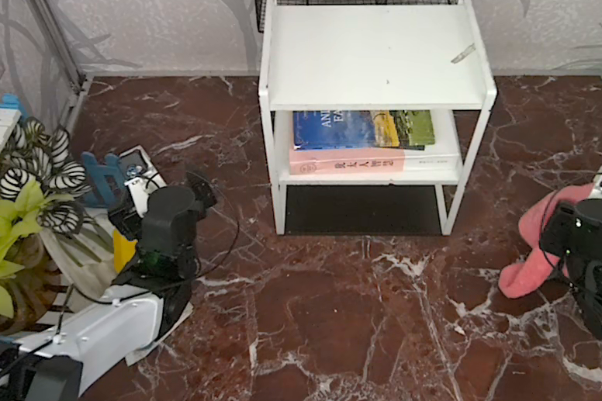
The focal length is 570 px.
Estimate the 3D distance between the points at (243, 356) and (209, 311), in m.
0.094
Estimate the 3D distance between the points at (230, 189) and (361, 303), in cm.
32.2
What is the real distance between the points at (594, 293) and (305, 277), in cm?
45.4
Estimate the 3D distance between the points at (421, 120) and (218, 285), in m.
0.426
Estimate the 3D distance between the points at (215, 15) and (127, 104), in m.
0.261
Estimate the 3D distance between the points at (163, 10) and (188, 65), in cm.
15.4
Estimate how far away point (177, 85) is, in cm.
122.1
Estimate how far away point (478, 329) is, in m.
0.886
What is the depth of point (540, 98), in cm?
120.0
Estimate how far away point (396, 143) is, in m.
0.836
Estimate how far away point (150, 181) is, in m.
0.746
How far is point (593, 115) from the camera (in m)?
1.168
